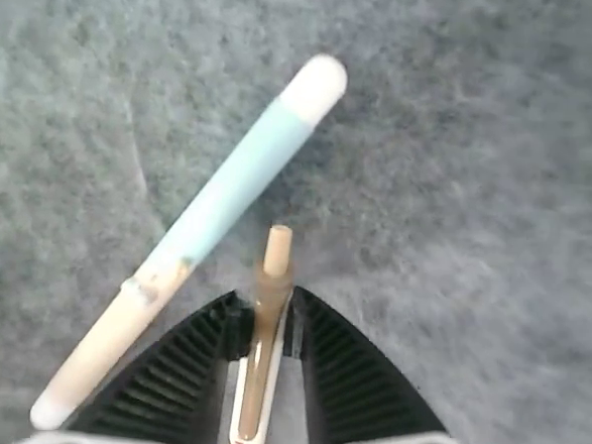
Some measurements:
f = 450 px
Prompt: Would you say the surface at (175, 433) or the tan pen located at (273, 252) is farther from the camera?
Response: the tan pen located at (273, 252)

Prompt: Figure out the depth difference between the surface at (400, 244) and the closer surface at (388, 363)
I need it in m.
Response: 0.029 metres

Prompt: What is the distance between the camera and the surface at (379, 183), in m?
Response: 0.123 metres

